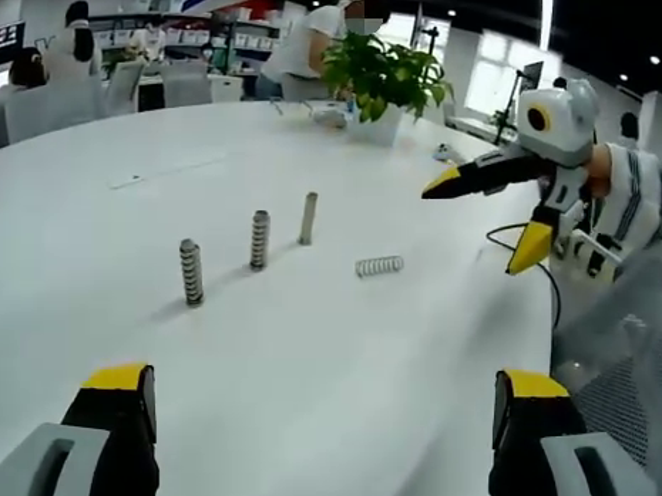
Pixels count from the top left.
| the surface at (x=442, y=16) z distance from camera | 4044 mm |
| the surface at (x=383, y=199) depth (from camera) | 487 mm |
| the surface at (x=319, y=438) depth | 158 mm |
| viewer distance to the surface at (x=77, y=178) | 367 mm |
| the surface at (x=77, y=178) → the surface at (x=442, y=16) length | 6061 mm |
